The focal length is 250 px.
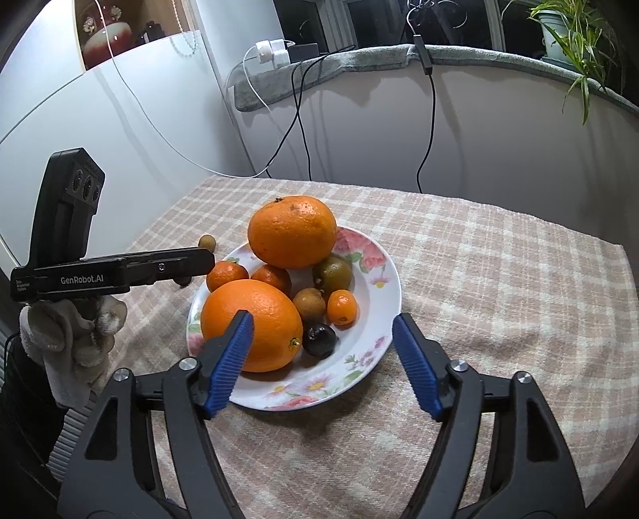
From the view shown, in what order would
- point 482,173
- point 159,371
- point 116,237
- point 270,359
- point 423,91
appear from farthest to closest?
point 116,237 > point 482,173 > point 423,91 > point 159,371 > point 270,359

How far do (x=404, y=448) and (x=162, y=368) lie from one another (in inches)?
8.87

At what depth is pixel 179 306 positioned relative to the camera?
0.250 metres

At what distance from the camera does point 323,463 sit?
0.115 meters

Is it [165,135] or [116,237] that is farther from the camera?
[165,135]

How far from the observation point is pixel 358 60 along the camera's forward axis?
314 mm

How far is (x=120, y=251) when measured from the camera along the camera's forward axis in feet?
1.298

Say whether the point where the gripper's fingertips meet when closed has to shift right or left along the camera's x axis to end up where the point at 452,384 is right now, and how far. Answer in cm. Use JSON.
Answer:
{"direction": "right", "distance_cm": 4.3}

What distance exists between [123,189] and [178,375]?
1.659 ft

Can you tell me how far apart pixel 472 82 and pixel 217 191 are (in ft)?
1.666

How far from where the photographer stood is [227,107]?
528mm

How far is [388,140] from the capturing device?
413mm

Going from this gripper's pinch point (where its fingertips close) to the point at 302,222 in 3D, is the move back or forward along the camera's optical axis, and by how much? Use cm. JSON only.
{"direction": "forward", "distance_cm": 4.8}

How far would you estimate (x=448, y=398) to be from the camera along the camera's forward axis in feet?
0.197

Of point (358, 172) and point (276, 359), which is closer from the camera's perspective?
point (276, 359)

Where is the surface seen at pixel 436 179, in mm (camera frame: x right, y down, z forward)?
(218, -138, 417)

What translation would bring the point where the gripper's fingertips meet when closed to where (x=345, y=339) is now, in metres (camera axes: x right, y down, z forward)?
(0.017, 0.027, 0.043)

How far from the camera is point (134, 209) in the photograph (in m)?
0.407

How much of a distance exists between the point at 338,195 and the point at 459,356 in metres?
0.258

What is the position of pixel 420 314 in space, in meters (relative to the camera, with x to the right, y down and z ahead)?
(0.079, 0.050, 0.182)

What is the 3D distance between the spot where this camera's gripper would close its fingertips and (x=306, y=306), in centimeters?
5.1

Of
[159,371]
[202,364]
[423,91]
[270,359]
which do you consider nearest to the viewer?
[202,364]

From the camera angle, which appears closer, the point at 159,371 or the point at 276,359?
the point at 276,359

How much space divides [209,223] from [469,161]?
0.454m

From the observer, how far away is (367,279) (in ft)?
0.644

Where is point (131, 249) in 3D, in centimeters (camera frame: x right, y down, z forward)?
(-38.9, -0.6, 39.6)

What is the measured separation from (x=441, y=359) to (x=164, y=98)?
628 mm
